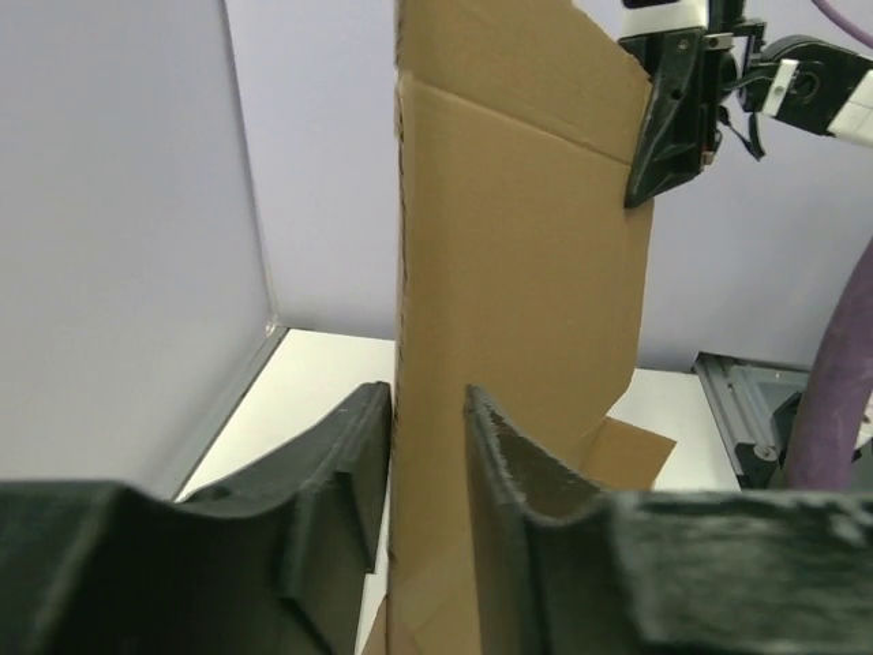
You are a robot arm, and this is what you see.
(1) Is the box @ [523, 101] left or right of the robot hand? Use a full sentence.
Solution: The lateral correction needed for the box @ [523, 101] is to the right.
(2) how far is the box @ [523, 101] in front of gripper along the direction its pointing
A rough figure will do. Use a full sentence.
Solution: The forward distance from the fingertips along the gripper's axis to the box @ [523, 101] is 0.12 meters.
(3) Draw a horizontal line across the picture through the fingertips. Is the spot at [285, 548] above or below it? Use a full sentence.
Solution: In the picture, the spot at [285, 548] is below the fingertips.
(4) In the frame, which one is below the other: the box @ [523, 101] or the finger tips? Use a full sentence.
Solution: In the frame, the finger tips are below the box @ [523, 101].
